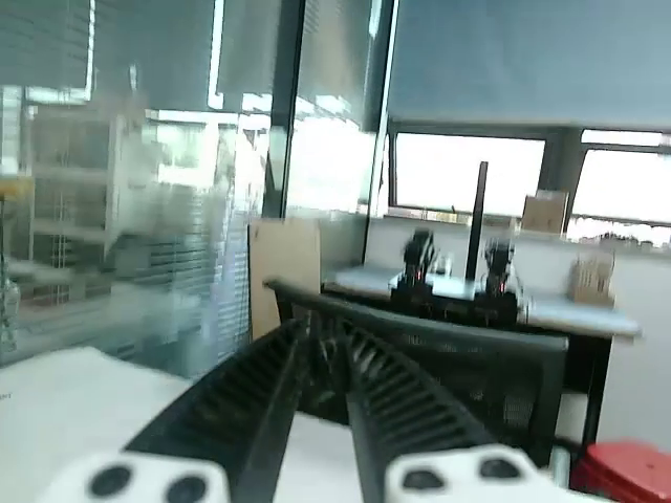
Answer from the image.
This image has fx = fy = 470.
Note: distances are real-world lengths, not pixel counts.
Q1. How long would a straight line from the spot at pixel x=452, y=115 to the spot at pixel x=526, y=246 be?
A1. About 0.79 m.

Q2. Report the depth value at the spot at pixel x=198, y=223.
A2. About 1.31 m.

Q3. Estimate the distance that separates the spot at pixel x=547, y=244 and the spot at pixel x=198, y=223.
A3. About 1.80 m.

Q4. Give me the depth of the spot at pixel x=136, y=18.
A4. About 1.02 m.

